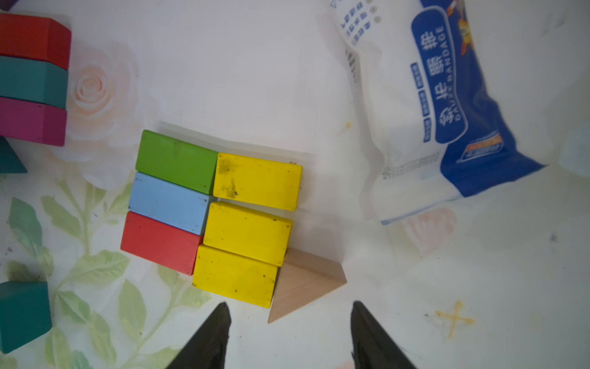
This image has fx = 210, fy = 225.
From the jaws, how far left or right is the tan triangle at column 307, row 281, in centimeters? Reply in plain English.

Best guess: 1 centimeter to the right.

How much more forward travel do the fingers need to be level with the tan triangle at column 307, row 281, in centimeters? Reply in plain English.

3 centimeters along the approach axis.

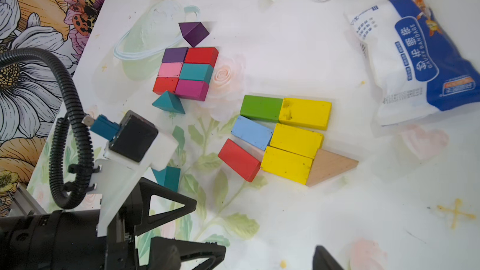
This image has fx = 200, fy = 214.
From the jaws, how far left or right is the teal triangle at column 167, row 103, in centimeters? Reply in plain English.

Best guess: 14 centimeters to the left.

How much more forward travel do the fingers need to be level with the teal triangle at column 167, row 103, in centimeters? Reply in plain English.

27 centimeters along the approach axis.

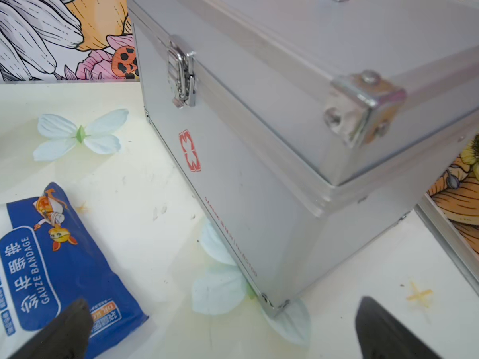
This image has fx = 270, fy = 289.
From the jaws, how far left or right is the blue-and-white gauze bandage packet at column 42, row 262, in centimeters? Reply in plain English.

Best guess: 12 centimeters to the left.

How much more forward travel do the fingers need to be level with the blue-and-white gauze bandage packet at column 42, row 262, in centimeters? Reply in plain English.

6 centimeters along the approach axis.

